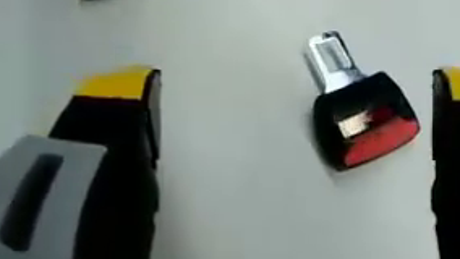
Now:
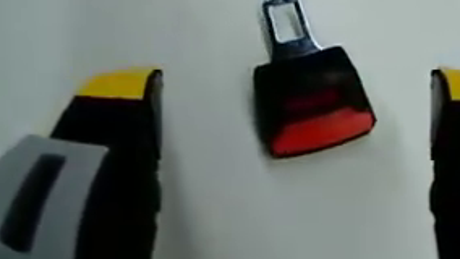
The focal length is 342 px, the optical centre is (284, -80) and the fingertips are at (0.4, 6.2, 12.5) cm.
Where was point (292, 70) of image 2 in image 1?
[346, 95]
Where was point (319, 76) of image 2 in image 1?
[370, 98]
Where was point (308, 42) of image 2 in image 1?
[355, 71]
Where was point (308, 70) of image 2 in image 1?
[360, 93]
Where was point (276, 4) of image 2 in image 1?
[318, 39]
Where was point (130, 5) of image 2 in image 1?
[173, 49]
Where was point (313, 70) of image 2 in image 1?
[364, 93]
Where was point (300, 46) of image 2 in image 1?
[348, 74]
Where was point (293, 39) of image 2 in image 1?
[341, 69]
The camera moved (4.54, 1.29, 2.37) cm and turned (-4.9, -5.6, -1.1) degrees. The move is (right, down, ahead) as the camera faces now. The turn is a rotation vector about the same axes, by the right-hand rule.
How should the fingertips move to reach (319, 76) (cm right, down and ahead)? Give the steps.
Same point in image 1: (370, 98)
Lens distortion: too large to triangulate
Estimated depth ≈ 14.0 cm
Right of the camera ≈ 1.6 cm
Down from the camera ≈ 6.9 cm
From the fingertips = (right, down, depth) - fingertips = (1.6, 6.9, 14.0) - (0.4, 6.2, 12.5) = (1.2, 0.7, 1.5) cm
Would the fingertips close on that exact spot? maybe
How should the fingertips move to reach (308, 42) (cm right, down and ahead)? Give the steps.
Same point in image 1: (355, 71)
Lens distortion: large, but it has little effect on this depth
Corrected for the turn = (355, 71) rotated by (4.9, 5.6, 1.1) degrees = (385, 42)
Disparity in x = 385 - 308 = 77 px
Pixels from centre = 385 - 284 = 101 px
Depth = (focal length × move right - pixels from centre × move ahead) / disparity = (342 × 4.54 - 101 × 2.37) / 77 = (1552.68 - 239.37) / 77 = 1313.31 / 77 = 17.1 cm
Right of the camera ≈ 1.2 cm
Down from the camera ≈ 6.4 cm
From the fingertips = (right, down, depth) - fingertips = (1.2, 6.4, 17.1) - (0.4, 6.2, 12.5) = (0.8, 0.2, 4.6) cm
Would the fingertips close on that exact spot? no
